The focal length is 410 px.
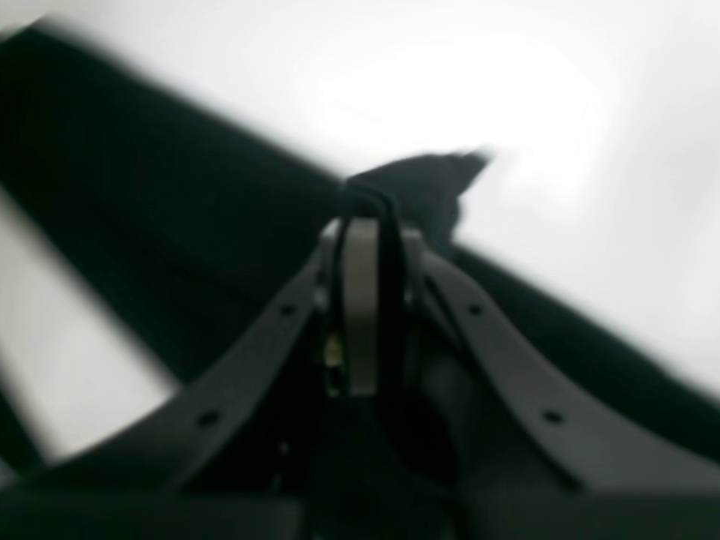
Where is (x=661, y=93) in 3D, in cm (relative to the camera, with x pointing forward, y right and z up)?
(23.6, 18.2, 10.7)

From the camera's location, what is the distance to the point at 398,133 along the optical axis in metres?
0.287

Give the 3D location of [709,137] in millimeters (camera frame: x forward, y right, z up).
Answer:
(224, 202, 76)

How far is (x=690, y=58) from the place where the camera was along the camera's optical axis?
234 millimetres

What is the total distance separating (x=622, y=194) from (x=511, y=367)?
222mm

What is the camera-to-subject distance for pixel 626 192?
23.4 cm

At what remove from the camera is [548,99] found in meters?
0.258

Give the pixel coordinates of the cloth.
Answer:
(127, 226)

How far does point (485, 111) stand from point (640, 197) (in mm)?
109

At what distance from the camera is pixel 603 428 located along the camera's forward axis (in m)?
0.054

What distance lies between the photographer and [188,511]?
0.040 meters

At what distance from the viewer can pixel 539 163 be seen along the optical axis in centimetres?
25.3

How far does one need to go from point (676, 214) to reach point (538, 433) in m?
0.239

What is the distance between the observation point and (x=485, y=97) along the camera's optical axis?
0.890 feet
